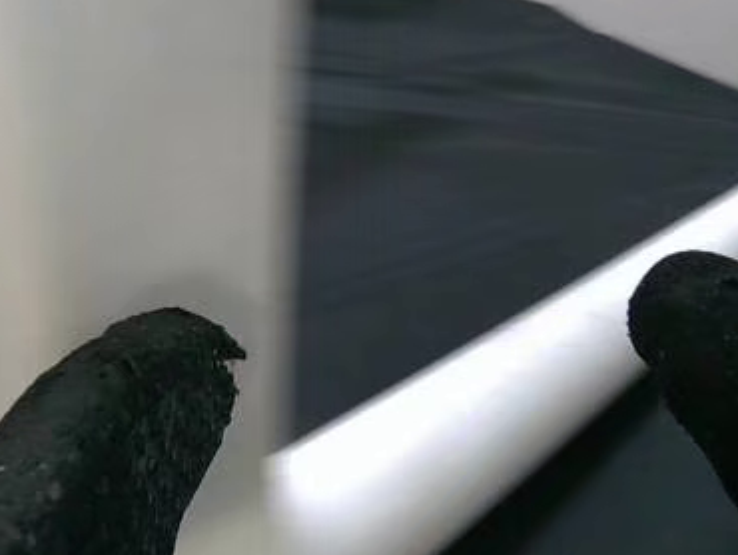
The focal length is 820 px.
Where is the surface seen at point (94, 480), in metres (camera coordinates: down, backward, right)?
(0.017, -0.068, -0.022)

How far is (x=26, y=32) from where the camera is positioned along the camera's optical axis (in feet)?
0.28

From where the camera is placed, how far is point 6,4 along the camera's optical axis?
82 mm

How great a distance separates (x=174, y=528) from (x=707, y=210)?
12.18 inches

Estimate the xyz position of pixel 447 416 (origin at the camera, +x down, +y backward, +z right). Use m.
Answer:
(0.033, -0.192, 0.019)

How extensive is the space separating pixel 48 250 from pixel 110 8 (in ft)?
0.10

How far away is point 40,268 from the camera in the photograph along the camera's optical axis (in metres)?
0.10

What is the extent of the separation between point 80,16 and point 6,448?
44 millimetres

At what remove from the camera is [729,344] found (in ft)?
0.27

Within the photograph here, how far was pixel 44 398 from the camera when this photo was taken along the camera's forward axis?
7.4 centimetres

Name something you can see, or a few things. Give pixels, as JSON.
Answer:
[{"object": "leg", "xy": [541, 372]}]

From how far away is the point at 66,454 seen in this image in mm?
67

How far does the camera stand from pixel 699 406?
0.09 m

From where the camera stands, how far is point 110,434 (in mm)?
72
